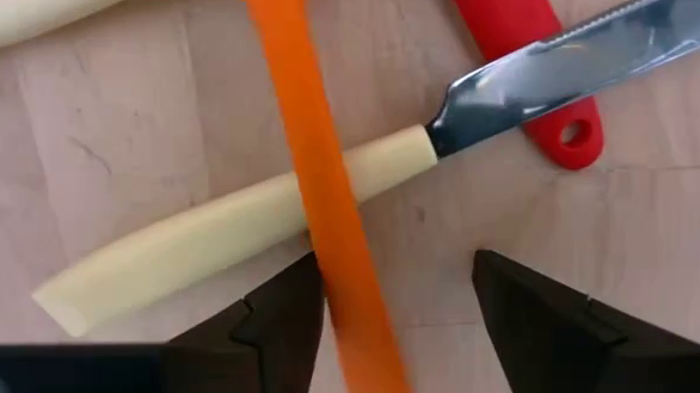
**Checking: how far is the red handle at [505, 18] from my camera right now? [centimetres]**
The depth is 8.3 cm.

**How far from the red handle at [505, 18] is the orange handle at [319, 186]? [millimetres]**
Around 55 mm, point to point.

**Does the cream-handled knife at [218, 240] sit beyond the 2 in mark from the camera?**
Yes.

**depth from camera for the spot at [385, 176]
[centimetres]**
Estimated at 8.9 cm.

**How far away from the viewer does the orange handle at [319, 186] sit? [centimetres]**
It's about 8.6 cm away.

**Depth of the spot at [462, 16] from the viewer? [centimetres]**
It's 8.8 cm away.

